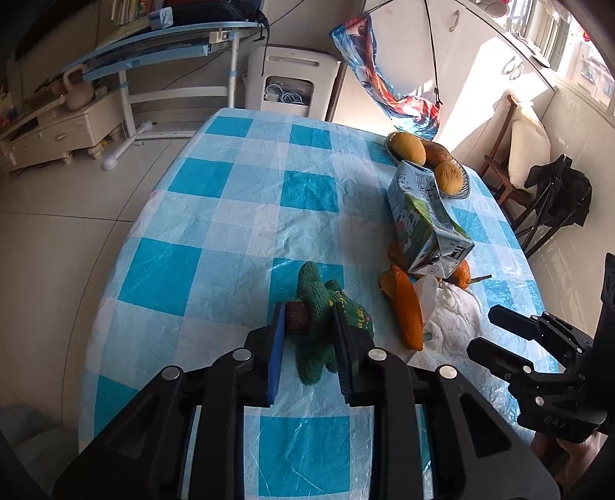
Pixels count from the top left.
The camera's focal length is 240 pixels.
tipped milk carton pixel - [423, 223]
green knitted toy position in the image - [321, 319]
the spot at [130, 257] z distance from camera - 14.9 centimeters.
camera-to-spot at [131, 318] distance - 12.4 centimeters.
depth of the tissue - 15.9 centimeters.
